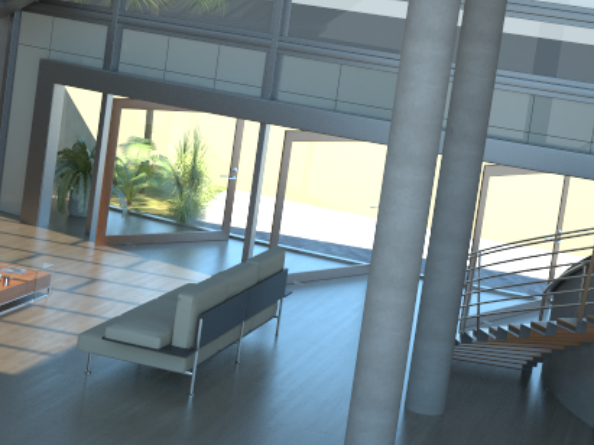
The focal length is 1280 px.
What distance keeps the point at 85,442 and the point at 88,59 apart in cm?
835

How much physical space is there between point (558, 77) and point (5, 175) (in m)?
8.03

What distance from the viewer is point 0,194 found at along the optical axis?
727 inches

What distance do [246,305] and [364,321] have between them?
3.21 m

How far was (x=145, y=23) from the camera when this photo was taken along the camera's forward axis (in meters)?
16.9

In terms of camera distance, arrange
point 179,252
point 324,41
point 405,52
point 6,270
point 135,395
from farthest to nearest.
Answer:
point 179,252 → point 324,41 → point 6,270 → point 135,395 → point 405,52

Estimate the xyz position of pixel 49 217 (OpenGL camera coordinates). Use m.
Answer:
(-3.51, 0.09, -18.53)

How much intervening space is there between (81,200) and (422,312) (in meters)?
7.70

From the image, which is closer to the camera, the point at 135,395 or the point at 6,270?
the point at 135,395

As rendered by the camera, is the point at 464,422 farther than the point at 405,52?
Yes

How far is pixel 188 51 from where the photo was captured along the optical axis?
54.9 ft

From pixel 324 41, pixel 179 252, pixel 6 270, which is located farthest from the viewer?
pixel 179 252

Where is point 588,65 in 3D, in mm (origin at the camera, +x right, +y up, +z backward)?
(3473, 1860, -15007)

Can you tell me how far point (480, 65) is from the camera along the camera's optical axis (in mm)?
11374

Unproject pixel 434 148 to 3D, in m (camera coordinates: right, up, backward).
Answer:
(1.01, 0.55, -9.34)

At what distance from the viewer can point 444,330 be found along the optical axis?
1181cm

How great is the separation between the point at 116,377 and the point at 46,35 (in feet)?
24.2

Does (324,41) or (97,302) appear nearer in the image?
(97,302)

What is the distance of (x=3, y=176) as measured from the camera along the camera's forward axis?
18402 mm

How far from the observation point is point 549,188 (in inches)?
645

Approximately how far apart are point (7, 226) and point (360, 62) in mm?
5387

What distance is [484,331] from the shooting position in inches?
459

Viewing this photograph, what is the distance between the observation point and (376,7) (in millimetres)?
15685
